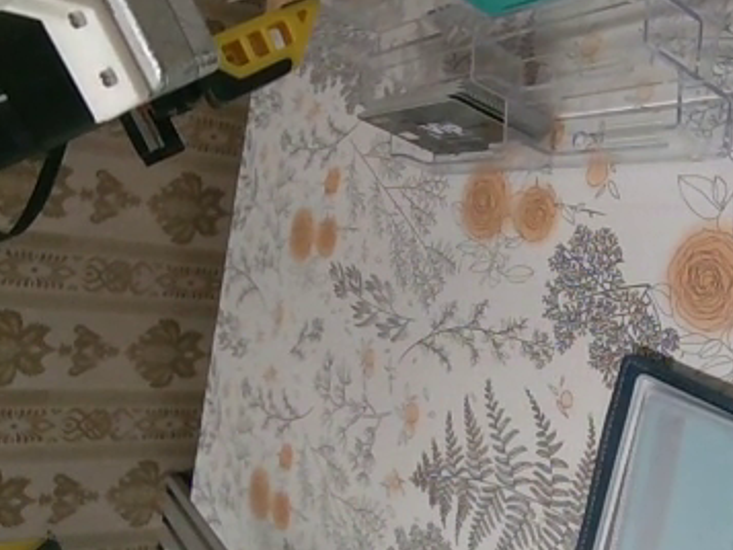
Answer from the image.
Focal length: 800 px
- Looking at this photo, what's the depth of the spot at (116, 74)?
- 10.6 in
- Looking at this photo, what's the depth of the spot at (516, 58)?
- 14.5 in
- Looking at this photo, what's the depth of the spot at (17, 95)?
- 12.2 in
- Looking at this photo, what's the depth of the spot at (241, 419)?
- 26.6 in
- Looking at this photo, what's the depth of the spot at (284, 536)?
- 23.2 in
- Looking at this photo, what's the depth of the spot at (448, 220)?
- 17.5 in
